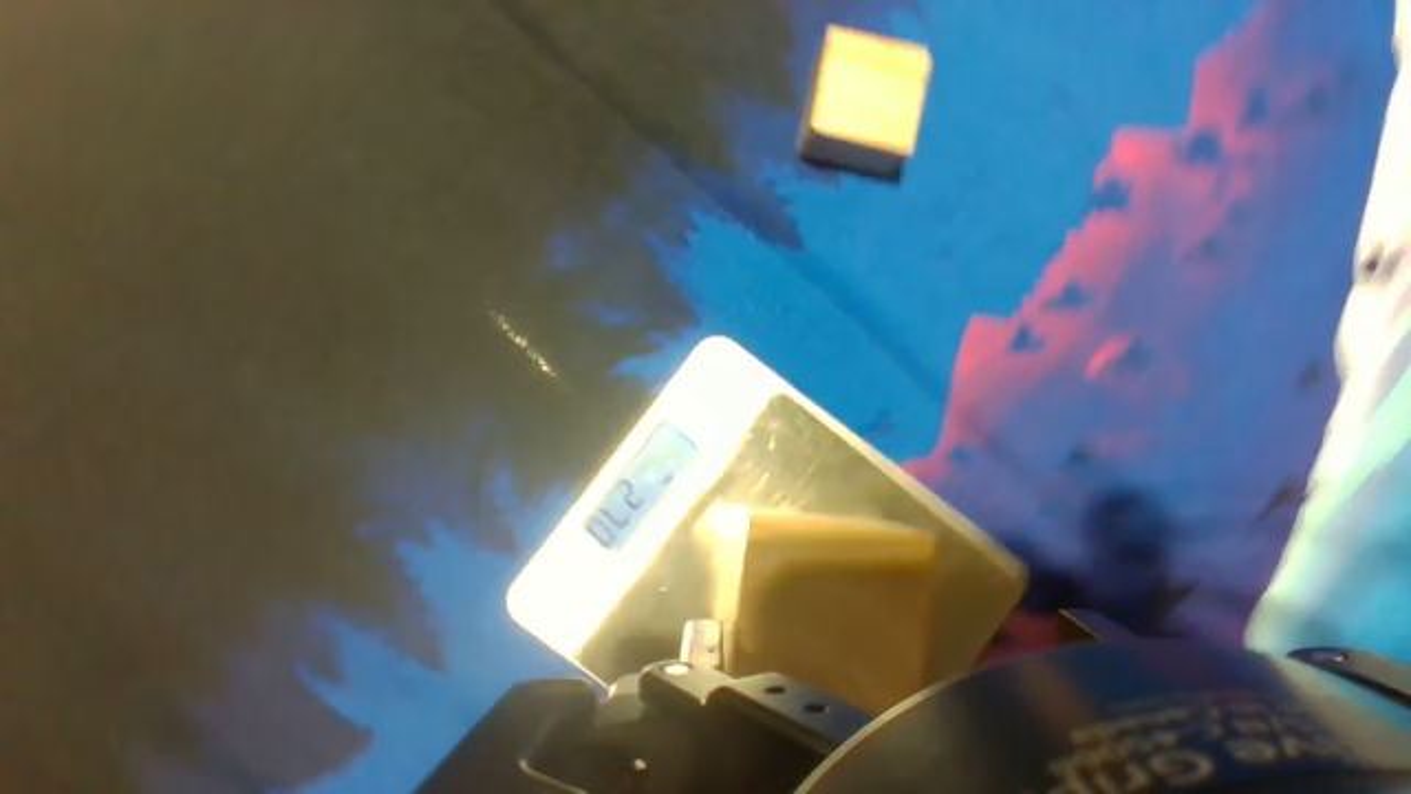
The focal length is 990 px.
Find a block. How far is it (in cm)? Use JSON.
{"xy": [860, 131], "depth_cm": 28.6}
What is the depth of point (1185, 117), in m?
0.325
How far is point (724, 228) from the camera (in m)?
0.313
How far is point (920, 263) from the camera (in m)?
0.318
